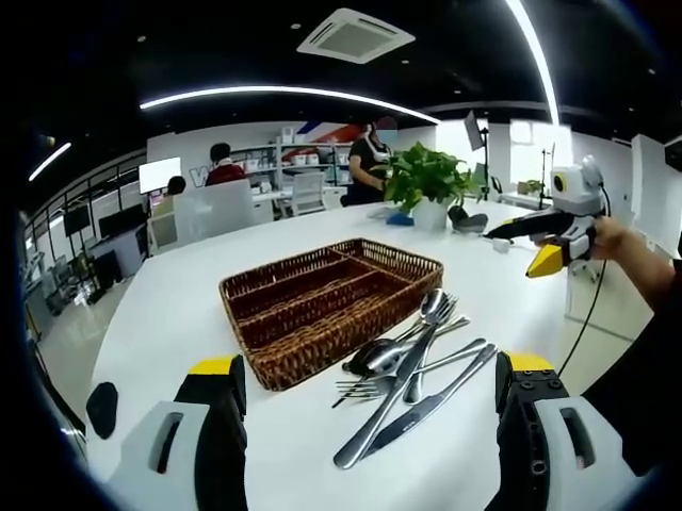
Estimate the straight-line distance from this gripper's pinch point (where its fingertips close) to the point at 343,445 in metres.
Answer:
0.12

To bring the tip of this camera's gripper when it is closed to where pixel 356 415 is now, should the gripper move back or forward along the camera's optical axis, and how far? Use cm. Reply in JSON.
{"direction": "forward", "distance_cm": 6.5}

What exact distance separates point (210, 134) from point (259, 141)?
1.05 metres

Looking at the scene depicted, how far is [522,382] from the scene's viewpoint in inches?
2.55

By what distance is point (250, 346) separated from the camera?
26.1 cm

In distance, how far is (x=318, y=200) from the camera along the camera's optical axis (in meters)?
2.56

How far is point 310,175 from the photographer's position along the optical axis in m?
2.36

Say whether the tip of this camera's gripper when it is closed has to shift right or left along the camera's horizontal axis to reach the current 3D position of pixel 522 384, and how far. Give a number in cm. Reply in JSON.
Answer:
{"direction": "right", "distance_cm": 6.8}

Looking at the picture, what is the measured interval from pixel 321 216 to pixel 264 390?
0.99m

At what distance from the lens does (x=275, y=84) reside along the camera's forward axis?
2.56 m

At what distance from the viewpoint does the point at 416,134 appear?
4.83m

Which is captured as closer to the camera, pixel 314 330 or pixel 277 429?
pixel 277 429

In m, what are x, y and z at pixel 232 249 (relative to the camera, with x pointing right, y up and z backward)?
(-0.447, 0.042, -0.693)

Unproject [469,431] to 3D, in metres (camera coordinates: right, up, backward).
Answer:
(0.106, -0.166, -0.154)

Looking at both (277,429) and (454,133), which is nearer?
(277,429)

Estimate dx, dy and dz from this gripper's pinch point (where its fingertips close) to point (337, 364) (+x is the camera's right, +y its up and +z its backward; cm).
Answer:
(-2.7, -7.7, -13.3)

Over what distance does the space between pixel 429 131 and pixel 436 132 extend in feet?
0.60

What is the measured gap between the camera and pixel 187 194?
0.81m

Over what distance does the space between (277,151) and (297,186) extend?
1.89 metres

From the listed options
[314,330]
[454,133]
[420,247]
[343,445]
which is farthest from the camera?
[454,133]

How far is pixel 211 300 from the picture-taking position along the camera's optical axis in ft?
1.28

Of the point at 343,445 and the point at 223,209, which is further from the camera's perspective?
the point at 223,209

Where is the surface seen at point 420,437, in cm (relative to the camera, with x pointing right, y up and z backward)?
(5.6, -16.6, -15.9)

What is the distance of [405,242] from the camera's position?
68.7cm

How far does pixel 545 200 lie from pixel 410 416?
11.081ft

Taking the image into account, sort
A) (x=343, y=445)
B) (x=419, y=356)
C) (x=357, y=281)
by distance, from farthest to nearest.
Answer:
(x=357, y=281)
(x=419, y=356)
(x=343, y=445)

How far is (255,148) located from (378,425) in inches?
174.99
